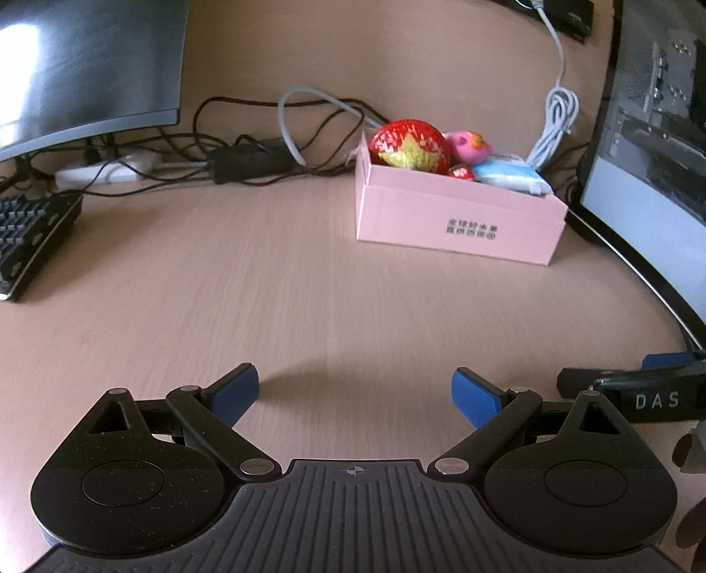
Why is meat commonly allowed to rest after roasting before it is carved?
Resting helps the meat retain more of its juices when it is carved.
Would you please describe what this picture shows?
The picture shows a desk with a pink box of small colorful items, a monitor, a keyboard and tangled cables, viewed past the open jaws of a black gripper with blue pads.
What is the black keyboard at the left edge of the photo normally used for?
It is normally used for typing text and entering commands into a computer.
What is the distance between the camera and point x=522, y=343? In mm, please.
209mm
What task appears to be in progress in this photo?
No clear task; gripper open and empty
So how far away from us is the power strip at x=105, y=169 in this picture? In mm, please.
348mm
